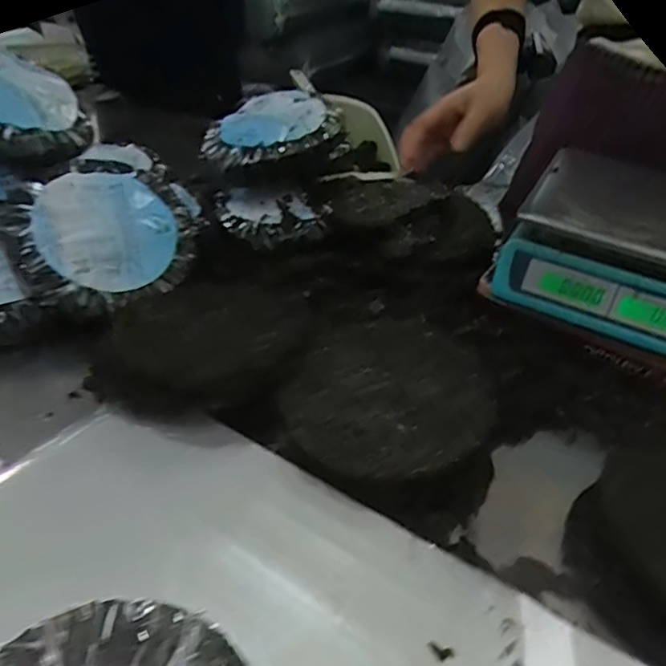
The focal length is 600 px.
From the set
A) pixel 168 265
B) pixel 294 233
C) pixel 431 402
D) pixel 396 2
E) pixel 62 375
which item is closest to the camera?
pixel 431 402

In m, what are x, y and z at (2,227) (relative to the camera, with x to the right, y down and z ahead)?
(-0.343, -0.109, 0.621)

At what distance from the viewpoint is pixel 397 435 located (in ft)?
1.696

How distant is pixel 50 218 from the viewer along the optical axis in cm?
63.6

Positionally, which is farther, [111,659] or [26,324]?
[26,324]

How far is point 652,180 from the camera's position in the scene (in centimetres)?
79.0

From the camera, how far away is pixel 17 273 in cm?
64.2

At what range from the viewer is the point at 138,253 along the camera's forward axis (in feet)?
2.207

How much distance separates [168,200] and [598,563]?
59.3 cm

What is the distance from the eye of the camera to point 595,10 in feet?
2.609

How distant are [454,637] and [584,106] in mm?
673

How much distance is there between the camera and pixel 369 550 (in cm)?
46.0

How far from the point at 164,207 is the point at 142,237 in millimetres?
53

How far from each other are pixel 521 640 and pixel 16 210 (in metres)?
0.617

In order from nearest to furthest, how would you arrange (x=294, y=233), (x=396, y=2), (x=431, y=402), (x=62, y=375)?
(x=431, y=402)
(x=62, y=375)
(x=294, y=233)
(x=396, y=2)

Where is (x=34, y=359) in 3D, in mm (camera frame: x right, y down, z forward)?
(-316, 28, 635)

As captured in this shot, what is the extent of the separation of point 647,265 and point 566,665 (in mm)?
369

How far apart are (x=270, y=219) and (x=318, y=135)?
0.419ft

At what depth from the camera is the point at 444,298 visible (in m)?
0.725

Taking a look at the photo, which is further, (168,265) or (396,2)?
(396,2)

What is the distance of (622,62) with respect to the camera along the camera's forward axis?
0.729 meters

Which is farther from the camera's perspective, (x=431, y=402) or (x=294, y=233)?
(x=294, y=233)

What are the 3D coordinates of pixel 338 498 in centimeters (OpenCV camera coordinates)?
(0.4, 13.9, 50.2)
